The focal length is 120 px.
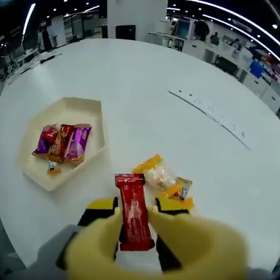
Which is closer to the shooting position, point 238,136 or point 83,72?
point 238,136

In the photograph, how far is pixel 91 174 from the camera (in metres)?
0.184

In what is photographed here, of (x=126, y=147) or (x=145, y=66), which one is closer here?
(x=126, y=147)

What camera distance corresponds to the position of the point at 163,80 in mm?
371

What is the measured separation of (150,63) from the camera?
46.2cm

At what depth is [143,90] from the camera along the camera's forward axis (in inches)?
12.72

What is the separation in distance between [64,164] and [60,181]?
4.3cm

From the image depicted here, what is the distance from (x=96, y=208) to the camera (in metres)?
0.079

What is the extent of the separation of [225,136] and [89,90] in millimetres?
391

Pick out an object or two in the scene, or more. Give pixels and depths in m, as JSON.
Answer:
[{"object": "red bar", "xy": [133, 211], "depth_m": 0.106}, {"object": "tabletop", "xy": [144, 76], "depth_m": 0.378}]

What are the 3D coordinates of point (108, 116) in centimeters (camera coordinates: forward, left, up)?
(25.7, 6.7, 5.0)

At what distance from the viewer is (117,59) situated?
48.2cm

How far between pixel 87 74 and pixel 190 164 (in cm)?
44.3

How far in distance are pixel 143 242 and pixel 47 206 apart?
0.545 feet

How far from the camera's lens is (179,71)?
1.419 ft

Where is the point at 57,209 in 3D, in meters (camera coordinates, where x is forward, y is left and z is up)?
(0.141, 0.134, -0.113)

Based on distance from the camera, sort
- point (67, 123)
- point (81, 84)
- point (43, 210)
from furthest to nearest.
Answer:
point (81, 84), point (67, 123), point (43, 210)

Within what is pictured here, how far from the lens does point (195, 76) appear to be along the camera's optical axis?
0.427 meters
